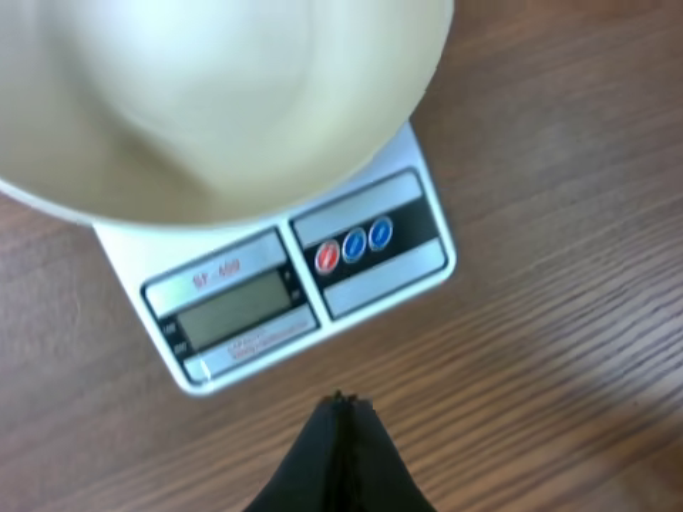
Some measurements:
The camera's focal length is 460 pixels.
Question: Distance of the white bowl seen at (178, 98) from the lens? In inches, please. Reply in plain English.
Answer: 7.5 inches.

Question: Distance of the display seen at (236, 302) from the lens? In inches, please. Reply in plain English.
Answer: 8.5 inches.

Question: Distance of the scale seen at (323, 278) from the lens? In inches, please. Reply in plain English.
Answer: 8.8 inches.

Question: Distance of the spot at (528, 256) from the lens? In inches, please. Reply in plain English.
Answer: 10.2 inches.

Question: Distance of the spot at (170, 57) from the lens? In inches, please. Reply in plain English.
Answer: 7.4 inches.

